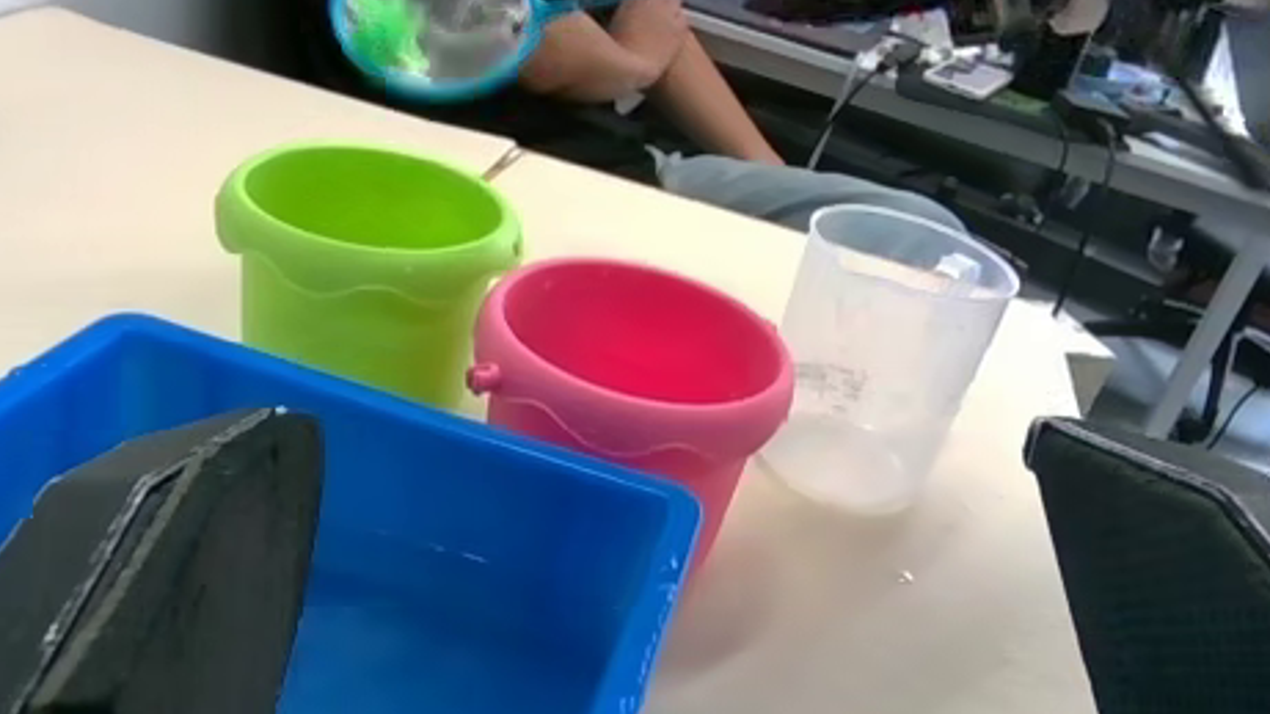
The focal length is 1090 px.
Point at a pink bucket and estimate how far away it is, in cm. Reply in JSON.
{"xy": [629, 365], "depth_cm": 41.1}
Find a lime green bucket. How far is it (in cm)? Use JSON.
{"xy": [370, 249], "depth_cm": 37.0}
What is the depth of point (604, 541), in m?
0.315
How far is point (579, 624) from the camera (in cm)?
32.8
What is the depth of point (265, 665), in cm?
8.3
